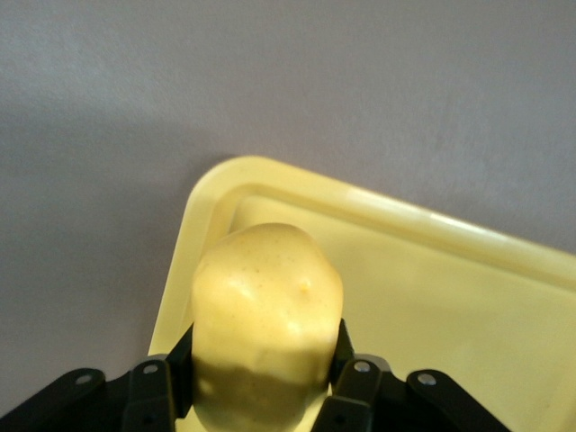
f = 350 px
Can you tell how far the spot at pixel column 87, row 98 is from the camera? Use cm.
20.7

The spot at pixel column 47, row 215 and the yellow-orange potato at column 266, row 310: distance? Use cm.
17.7

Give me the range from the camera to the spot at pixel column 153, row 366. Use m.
0.116

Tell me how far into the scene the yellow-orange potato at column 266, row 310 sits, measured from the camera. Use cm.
12.8

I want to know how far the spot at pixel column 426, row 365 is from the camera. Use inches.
9.4

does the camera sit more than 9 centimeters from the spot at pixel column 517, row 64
yes

